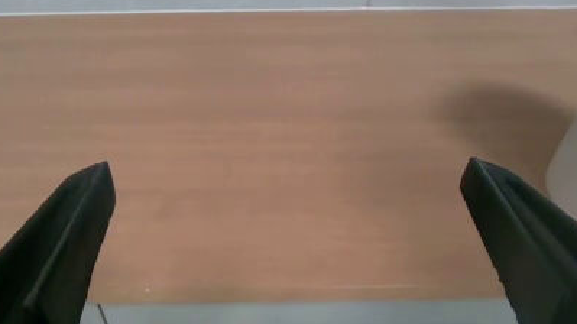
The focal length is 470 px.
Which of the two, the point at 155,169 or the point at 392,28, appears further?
the point at 392,28

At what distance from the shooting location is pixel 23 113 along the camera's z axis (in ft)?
1.842

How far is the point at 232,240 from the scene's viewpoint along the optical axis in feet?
1.342

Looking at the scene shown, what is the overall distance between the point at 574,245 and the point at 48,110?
1.960ft

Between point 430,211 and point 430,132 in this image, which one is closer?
point 430,211

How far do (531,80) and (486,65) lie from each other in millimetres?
63

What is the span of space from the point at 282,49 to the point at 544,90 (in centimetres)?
36.5

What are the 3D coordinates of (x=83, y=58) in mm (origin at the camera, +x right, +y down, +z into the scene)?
(-305, -154, 686)

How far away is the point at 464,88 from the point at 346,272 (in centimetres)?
37.2

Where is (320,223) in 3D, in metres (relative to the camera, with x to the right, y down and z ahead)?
(0.030, 0.057, 0.432)

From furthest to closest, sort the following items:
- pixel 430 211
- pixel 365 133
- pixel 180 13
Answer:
pixel 180 13, pixel 365 133, pixel 430 211

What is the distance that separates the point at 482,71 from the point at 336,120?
261mm

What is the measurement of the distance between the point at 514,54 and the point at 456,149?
0.299 m

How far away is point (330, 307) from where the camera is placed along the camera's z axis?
39.6 centimetres

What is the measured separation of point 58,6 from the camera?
815mm

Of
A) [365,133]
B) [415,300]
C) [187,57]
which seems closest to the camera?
[415,300]

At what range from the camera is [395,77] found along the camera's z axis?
66.7 cm

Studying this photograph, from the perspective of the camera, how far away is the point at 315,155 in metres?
0.514

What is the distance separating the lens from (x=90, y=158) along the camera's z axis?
0.495m

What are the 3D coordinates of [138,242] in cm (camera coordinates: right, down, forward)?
(-13.3, 7.1, 40.2)

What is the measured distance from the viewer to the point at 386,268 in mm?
393

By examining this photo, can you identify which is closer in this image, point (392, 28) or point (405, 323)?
point (405, 323)

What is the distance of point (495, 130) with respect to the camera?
1.855 ft
